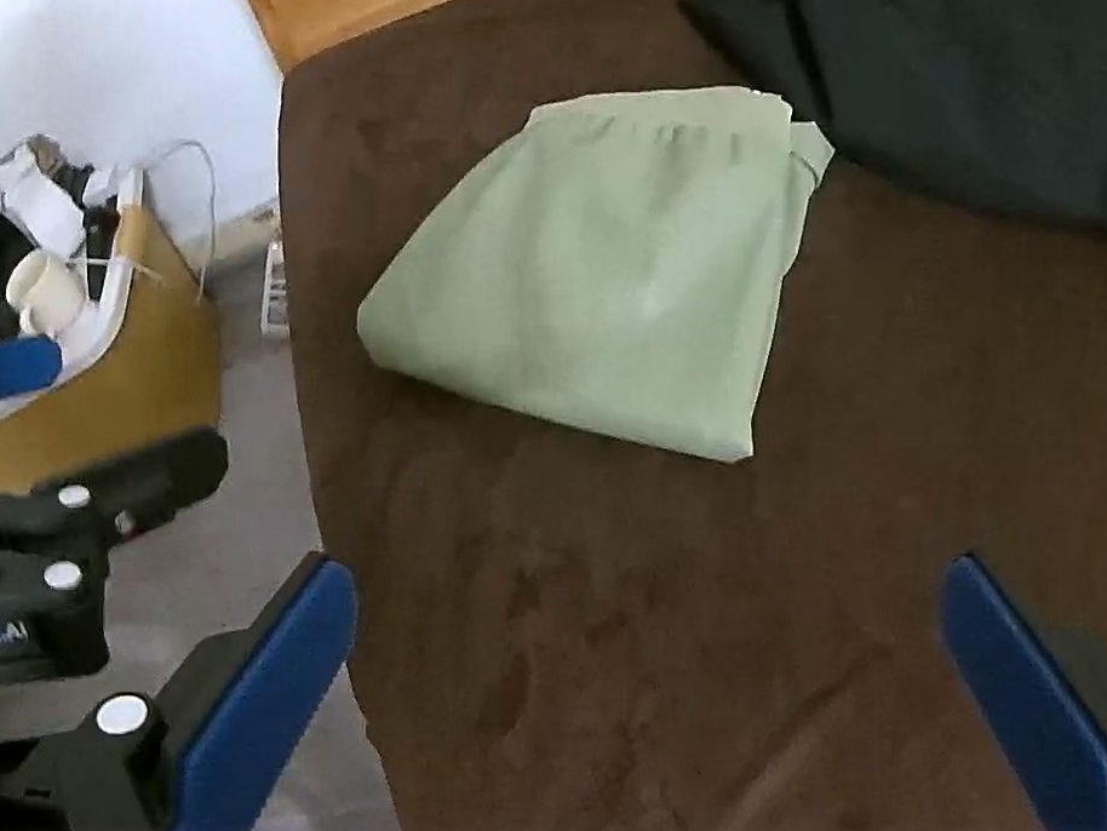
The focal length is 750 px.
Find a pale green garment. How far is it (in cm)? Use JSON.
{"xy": [597, 279], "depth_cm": 52.4}
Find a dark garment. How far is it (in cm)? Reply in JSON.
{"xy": [987, 66], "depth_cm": 60.1}
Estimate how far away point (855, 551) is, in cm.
46.0
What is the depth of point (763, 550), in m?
0.47
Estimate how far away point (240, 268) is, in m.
1.20
